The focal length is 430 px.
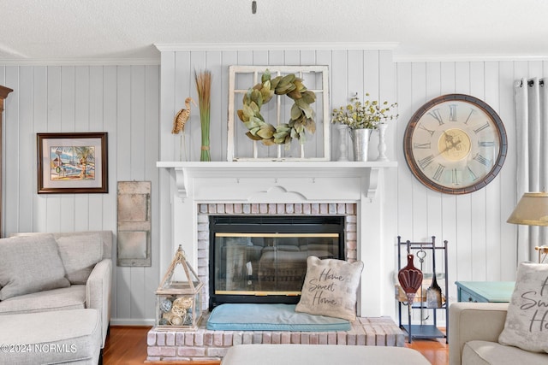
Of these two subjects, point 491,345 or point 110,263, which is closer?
point 491,345

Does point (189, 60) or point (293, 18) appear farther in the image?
point (189, 60)

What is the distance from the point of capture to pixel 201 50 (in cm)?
344

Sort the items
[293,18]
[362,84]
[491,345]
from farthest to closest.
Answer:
[362,84] → [293,18] → [491,345]

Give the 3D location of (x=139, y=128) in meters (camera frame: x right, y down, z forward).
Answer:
(-1.20, -0.48, 3.89)

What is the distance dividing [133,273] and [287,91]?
6.95ft

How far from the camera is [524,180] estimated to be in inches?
142

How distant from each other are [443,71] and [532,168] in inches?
43.3

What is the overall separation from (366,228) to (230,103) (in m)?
1.45

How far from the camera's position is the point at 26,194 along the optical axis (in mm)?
3896

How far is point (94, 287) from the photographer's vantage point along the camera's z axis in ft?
10.2

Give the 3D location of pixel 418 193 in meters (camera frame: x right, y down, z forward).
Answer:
(1.25, 0.10, 3.75)

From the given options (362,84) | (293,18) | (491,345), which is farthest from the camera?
(362,84)

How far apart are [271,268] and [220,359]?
0.84 metres

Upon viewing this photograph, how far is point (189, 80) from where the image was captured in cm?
344

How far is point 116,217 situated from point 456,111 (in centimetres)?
311

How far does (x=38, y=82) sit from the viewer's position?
3898 mm

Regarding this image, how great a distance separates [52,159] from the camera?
12.7ft

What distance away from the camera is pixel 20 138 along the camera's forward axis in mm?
3906

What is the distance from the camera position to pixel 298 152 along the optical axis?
3.41 metres

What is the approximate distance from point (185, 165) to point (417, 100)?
81.2 inches

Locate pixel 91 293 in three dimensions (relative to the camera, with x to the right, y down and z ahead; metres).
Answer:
(-1.31, 0.80, 3.11)
